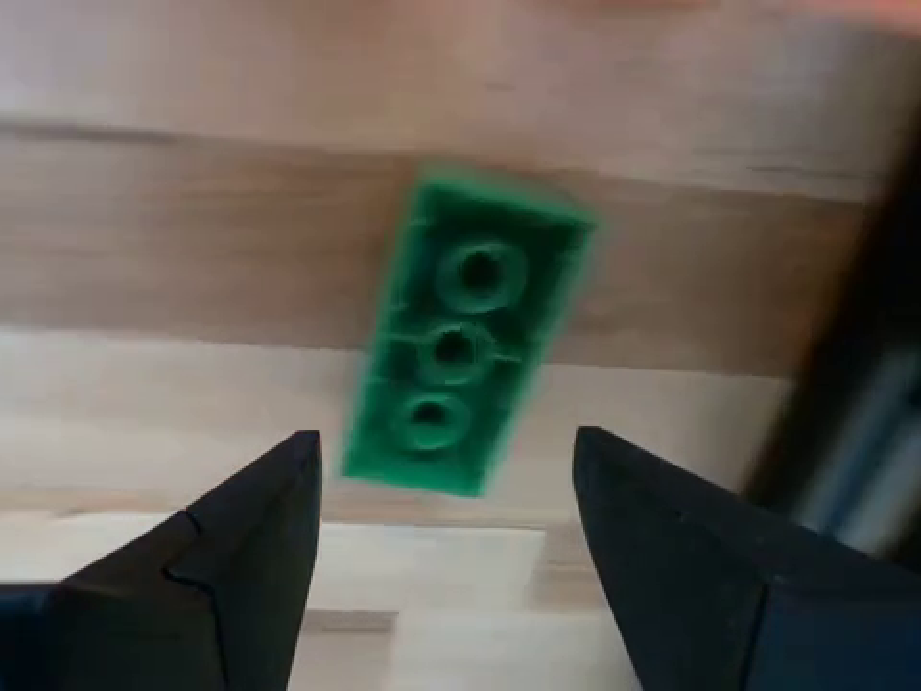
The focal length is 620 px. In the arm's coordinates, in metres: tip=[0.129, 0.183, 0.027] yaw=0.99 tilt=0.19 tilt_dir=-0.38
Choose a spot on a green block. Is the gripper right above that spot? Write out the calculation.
Green block: pixel (488, 262)
Spot straight below the gripper: (443, 381)
Gap right in the image ≈ 0.007 m
Gap up in the image ≈ 0.025 m
Image right, in the arm's axes = (cos(yaw), sin(yaw)) = (cos(0.99), sin(0.99)) = (0.549, 0.836)
Image up, in the arm's axes = (-sin(yaw), cos(yaw)) = (-0.836, 0.549)
Move = gap right · image right + gap up · image up = 0.007 · (0.549, 0.836) + 0.025 · (-0.836, 0.549) = (-0.017, 0.020) m
New position = tip + move = (0.129, 0.183) + (-0.017, 0.020) = (0.112, 0.203) m
Length of the move = √((-0.017)² + 0.020²) = 0.026 m
Lined up (within 0.02 m)? 0.026 ≥ 0.02, so no
